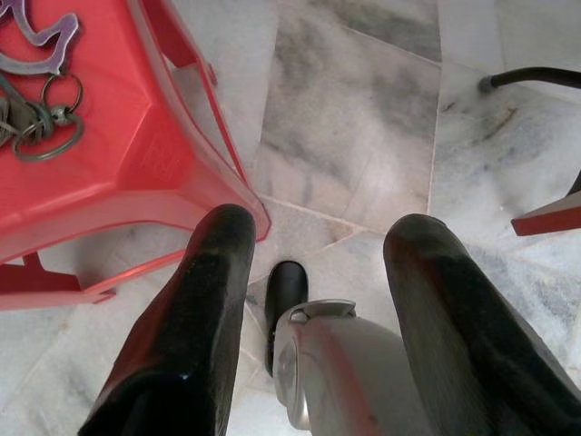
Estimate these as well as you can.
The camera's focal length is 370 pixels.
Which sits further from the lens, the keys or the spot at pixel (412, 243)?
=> The keys, by depth.
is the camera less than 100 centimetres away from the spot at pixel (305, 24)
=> yes
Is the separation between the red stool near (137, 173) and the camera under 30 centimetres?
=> yes
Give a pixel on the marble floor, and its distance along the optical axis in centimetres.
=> (363, 109), 68.2 centimetres
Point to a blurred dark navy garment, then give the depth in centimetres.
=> I can't spot any blurred dark navy garment.
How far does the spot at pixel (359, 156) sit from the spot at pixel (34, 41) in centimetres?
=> Just about 54.7 centimetres.
